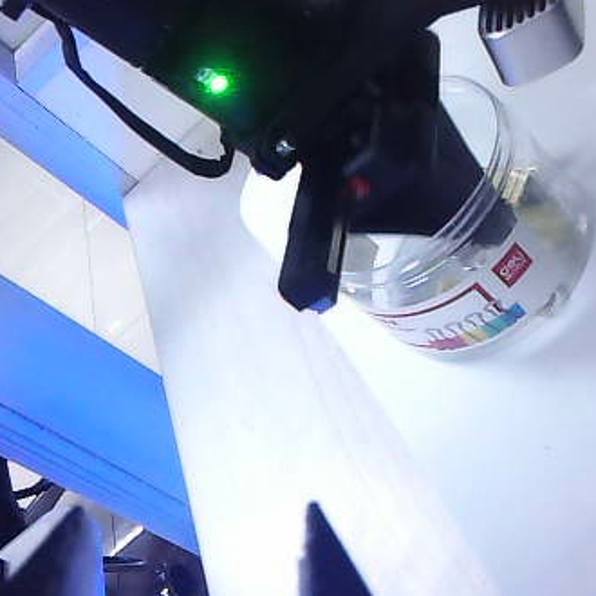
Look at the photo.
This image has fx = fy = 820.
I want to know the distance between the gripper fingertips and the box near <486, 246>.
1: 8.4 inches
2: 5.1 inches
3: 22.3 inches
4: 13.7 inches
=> 1
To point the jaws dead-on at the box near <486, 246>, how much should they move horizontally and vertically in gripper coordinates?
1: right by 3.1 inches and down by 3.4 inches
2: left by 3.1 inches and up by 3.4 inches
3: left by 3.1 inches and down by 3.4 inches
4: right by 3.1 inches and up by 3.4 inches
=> 1
